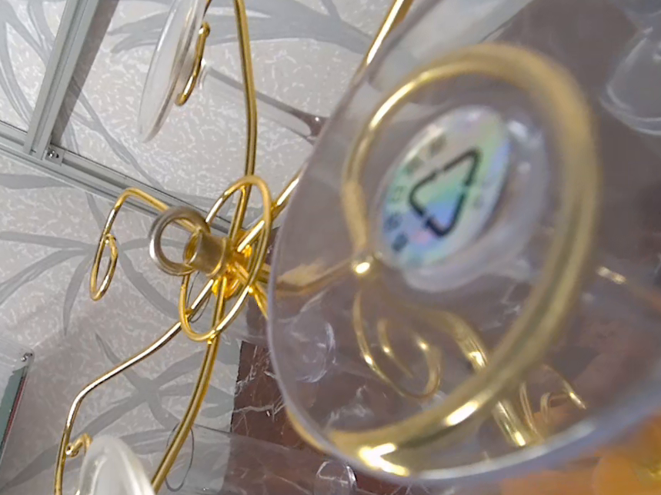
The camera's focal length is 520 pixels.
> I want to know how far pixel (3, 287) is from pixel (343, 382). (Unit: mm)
742 mm
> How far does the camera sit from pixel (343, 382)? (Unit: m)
0.080 m
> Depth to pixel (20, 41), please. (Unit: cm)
60.1 cm
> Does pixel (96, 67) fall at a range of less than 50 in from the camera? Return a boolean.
true
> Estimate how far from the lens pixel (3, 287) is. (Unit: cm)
65.5 cm
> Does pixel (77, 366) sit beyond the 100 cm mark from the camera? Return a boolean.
false
